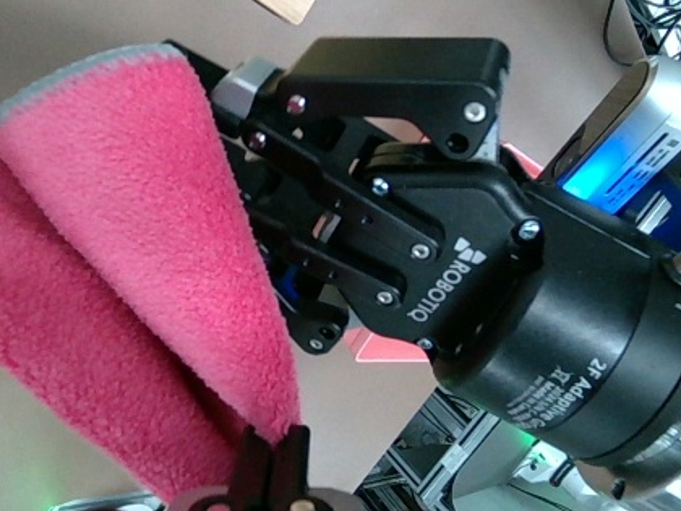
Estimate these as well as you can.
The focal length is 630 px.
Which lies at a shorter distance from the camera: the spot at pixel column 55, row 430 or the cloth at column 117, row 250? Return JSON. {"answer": "cloth at column 117, row 250"}
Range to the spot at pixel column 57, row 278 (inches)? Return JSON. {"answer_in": 5.7}
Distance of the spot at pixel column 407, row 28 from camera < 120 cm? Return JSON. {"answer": true}
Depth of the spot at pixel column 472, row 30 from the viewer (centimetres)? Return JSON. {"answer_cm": 74.5}
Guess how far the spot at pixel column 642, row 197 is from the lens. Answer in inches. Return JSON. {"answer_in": 10.0}
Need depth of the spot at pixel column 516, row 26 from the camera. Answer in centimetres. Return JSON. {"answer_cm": 80.1}
